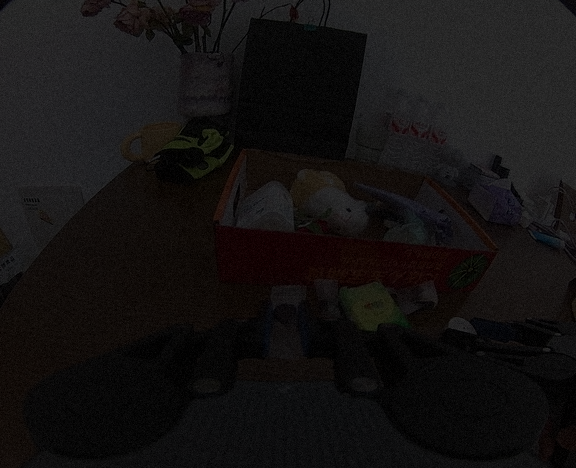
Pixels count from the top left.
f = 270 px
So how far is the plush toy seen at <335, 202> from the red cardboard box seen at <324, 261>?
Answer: 0.112 m.
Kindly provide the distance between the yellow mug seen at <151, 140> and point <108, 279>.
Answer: 0.358 m.
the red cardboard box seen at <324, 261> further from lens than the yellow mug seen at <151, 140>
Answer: No.
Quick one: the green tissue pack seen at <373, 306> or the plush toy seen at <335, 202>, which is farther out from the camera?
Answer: The plush toy.
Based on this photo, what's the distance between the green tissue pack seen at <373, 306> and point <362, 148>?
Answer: 0.496 m.
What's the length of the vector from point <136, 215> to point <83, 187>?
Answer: 0.630 m.
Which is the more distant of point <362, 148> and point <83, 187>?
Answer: Point <83, 187>.
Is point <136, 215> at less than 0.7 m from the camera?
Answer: Yes.
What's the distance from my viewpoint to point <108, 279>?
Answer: 0.243 m.
